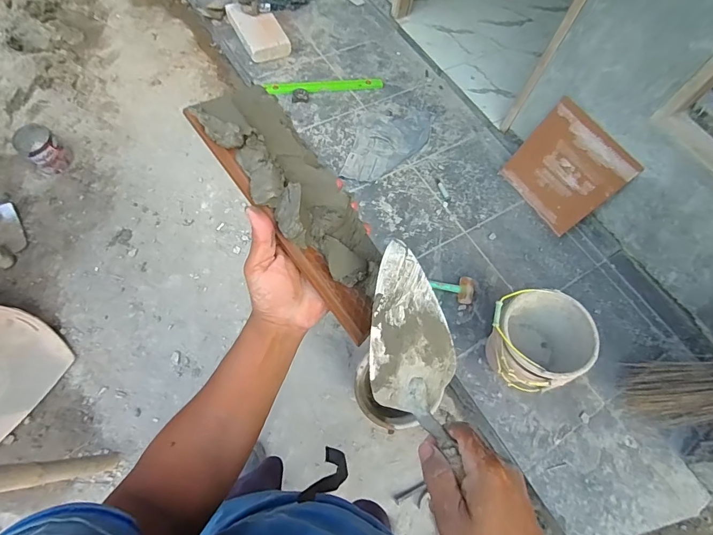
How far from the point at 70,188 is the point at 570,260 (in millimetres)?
2200

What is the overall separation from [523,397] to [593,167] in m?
0.936

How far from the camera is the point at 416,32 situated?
2196 millimetres

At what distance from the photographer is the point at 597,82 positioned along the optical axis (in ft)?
4.732

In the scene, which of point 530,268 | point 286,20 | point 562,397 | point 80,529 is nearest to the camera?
point 80,529

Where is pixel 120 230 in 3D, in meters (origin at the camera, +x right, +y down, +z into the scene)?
(-1.006, -0.156, 1.647)

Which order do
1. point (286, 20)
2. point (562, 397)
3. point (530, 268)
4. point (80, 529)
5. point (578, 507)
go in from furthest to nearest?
point (286, 20), point (530, 268), point (562, 397), point (578, 507), point (80, 529)

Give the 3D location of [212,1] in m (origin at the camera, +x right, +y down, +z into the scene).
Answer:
(-0.794, -1.465, 2.129)

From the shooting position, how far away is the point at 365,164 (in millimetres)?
1745

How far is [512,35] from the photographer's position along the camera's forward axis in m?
2.223

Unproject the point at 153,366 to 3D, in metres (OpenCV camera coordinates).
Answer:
(-0.777, 0.380, 1.480)

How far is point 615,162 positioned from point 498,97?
2.610 feet

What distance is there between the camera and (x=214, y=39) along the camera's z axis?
83.44 inches

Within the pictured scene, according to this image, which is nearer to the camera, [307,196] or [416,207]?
[307,196]

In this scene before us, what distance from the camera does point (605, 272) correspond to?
167.1 centimetres

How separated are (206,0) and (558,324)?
242.4 cm

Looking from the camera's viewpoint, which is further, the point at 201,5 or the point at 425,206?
the point at 201,5

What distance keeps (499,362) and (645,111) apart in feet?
3.334

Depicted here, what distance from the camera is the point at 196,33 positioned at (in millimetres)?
2155

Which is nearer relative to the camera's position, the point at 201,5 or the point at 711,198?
the point at 711,198

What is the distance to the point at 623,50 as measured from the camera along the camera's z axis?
133.5cm

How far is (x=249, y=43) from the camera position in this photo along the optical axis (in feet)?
6.404

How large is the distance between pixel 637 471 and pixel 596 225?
947mm
